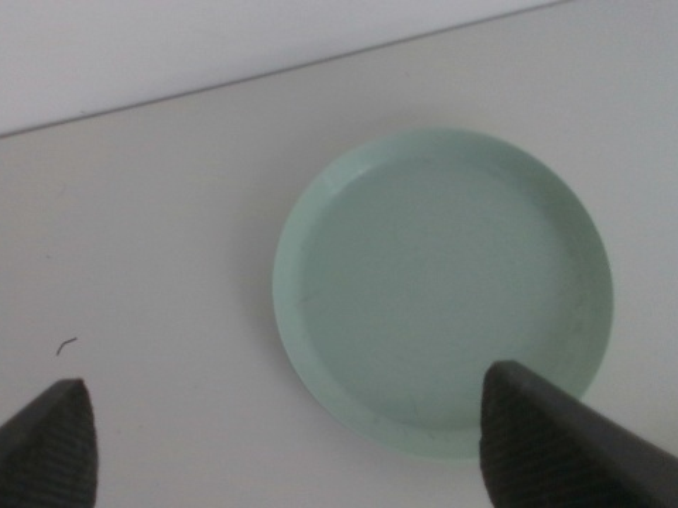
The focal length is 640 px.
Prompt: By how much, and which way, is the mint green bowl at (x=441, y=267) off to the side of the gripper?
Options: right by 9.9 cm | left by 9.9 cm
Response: right by 9.9 cm

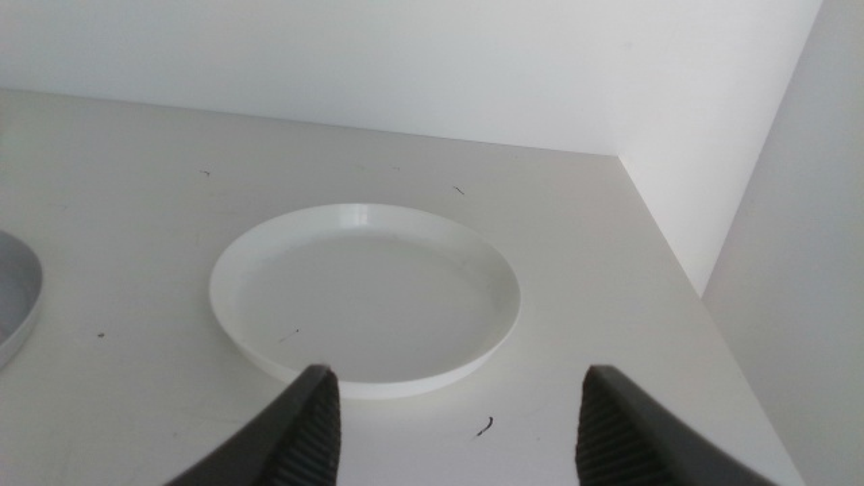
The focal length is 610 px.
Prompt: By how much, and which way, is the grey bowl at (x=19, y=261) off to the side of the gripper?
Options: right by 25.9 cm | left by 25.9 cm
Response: left by 25.9 cm

